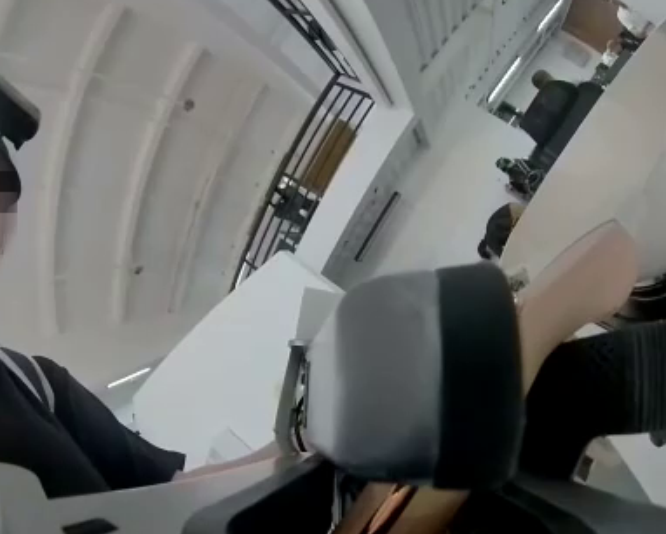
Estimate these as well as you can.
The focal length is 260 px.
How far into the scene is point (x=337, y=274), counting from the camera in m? Approx. 4.30 m
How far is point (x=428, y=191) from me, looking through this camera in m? Approx. 3.92 m
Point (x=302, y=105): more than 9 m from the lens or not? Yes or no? No
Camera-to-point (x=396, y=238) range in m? Approx. 4.14 m
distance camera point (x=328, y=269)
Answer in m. Approx. 3.61 m
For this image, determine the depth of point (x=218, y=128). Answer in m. Approx. 5.01 m
